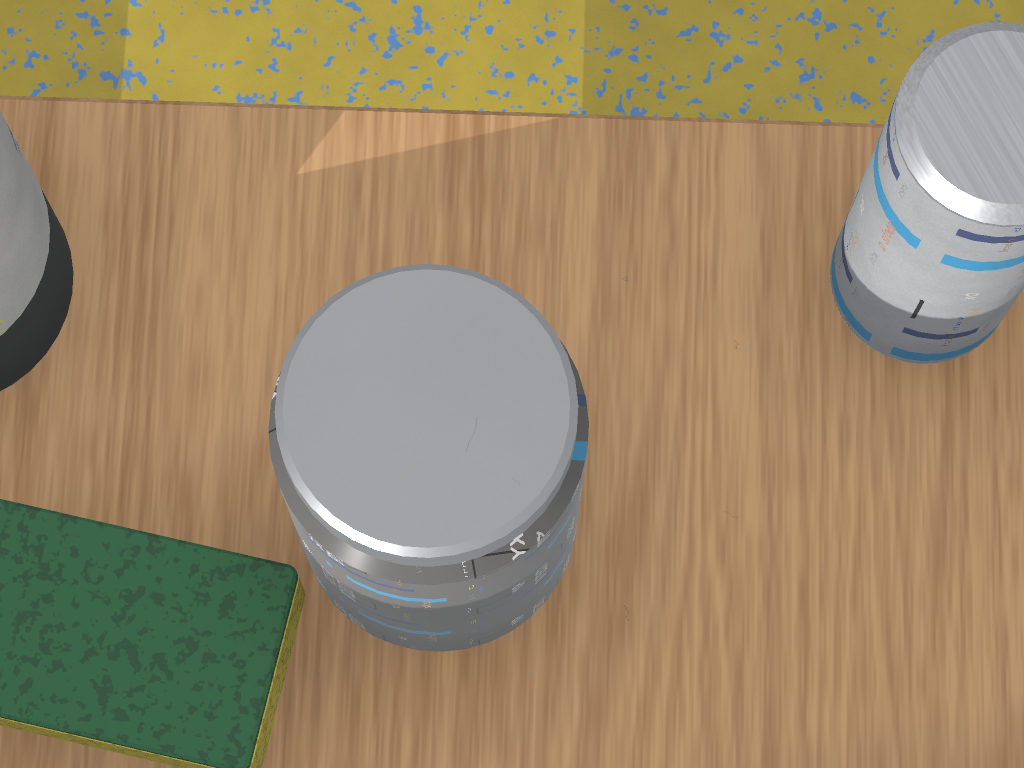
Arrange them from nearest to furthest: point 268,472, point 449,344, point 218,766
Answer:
point 449,344, point 218,766, point 268,472

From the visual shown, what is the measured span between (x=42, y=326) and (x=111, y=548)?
7.4cm

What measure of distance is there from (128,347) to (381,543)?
174 millimetres

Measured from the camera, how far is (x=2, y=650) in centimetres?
67.4

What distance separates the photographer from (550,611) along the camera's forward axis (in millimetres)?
711

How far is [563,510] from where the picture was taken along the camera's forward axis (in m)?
0.606

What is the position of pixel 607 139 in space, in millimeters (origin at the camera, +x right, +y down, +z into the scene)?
(29, -73, 748)

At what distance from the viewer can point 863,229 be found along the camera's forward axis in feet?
2.198

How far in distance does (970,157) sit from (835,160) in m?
0.143

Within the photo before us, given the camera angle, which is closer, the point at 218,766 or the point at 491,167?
the point at 218,766

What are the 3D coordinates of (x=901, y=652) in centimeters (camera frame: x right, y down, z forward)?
(11.0, 7.6, 70.8)

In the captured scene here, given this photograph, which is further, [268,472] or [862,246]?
[268,472]

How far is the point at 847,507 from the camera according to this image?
0.719 meters

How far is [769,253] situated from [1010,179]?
14.3 centimetres

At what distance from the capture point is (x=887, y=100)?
57.25 inches

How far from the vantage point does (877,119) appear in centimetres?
145.1

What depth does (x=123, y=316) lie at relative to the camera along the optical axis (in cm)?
73.3
